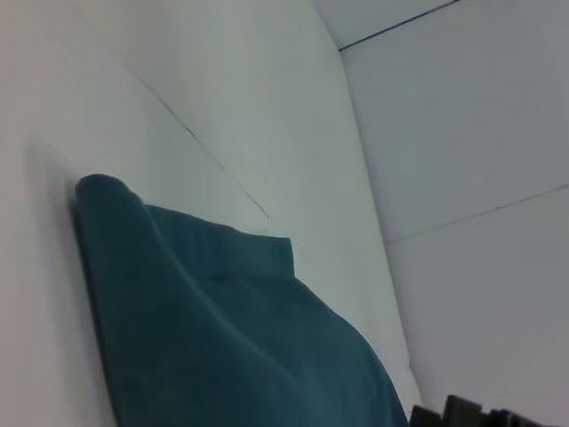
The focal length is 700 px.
In terms of distance to the camera, which is greater: the spot at [376, 38] or the spot at [554, 156]? the spot at [376, 38]
Depth to the spot at [248, 9], please. 71.2 centimeters
What depth does the camera see the spot at [317, 171] at? 77.0 centimeters
Which has the larger distance to the camera, the spot at [117, 10] or the spot at [179, 291]? the spot at [117, 10]
Straight-line distance, the spot at [117, 10] to the spot at [248, 9]? 31.0 centimeters
Estimate the camera's range to the spot at [82, 129]. 33.9 centimeters
Now find how far the spot at [554, 156] is from the spot at [82, 129]. 76.7 centimeters
